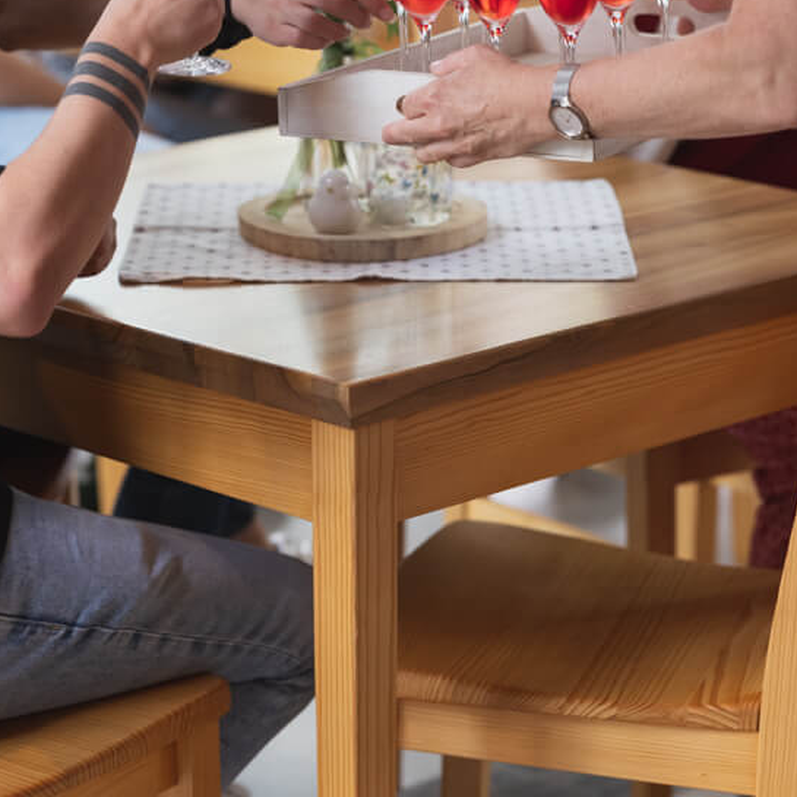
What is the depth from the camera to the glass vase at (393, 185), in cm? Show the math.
Edge pixels: (355, 183), (452, 183)
True size across the line of sight ≈ 8.3 cm
Apparent size = 452 - 355 = 97 px
Focal length ≈ 3460 px
Distance from the camera = focal length · true size / apparent size = 3460 · 8.3 / 97 = 296.1 cm
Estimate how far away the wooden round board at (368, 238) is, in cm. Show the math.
Edge pixels: (238, 227), (488, 229)
True size across the line of sight ≈ 21.0 cm
Apparent size = √((488 - 238)² + (229 - 227)²) = 250 px
Distance from the camera = focal length · true size / apparent size = 3460 · 21.0 / 250 = 290.6 cm
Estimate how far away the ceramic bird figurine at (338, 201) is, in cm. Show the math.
Edge pixels: (334, 168), (334, 235)
True size across the line of sight ≈ 5.7 cm
Apparent size = 235 - 168 = 67 px
Distance from the camera = focal length · true size / apparent size = 3460 · 5.7 / 67 = 294.4 cm
